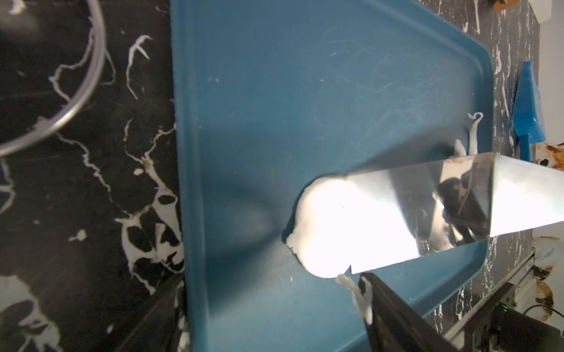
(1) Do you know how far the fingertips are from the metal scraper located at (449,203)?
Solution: About 14.9 cm.
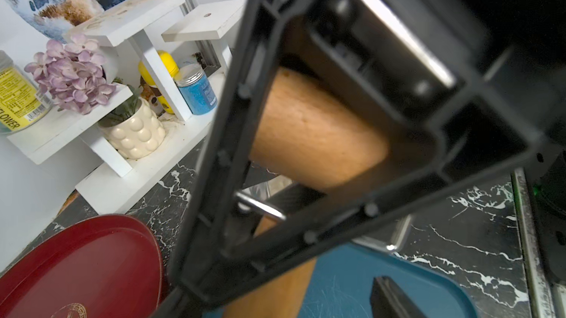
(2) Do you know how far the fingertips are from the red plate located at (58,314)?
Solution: About 43.1 cm.
